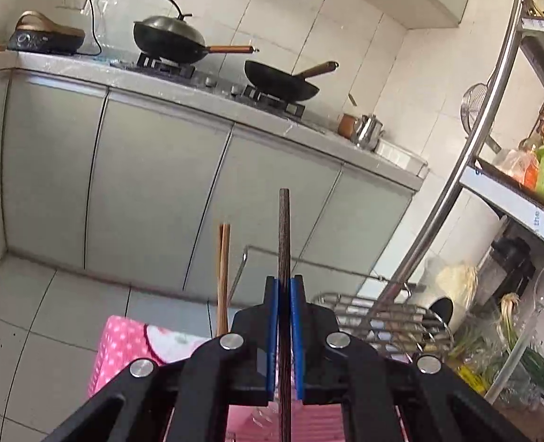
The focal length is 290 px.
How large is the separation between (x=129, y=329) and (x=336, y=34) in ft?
4.94

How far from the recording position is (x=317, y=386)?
68mm

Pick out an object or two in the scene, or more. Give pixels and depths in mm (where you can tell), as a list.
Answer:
- dark chopstick [284,270]
- pink dotted cloth [123,345]: 337 mm
- wire drying rack [387,317]

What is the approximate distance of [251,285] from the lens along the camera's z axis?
1148mm

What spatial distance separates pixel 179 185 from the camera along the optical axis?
875 mm

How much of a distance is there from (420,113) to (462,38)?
443 millimetres

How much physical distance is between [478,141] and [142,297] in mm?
1190

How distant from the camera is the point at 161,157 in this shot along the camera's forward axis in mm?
818

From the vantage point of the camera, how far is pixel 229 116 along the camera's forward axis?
798mm

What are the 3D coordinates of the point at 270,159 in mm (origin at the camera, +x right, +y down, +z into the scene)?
(-6, -192, 904)

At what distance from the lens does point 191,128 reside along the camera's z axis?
2.623 feet

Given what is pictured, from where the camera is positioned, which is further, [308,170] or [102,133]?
[308,170]

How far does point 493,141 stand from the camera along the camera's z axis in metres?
0.50

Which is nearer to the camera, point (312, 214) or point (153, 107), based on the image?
point (153, 107)

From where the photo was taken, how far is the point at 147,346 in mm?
356

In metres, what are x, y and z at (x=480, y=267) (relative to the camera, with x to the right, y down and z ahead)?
(0.560, 0.130, 0.634)

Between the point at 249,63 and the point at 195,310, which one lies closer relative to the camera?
the point at 249,63

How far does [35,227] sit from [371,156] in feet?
4.12
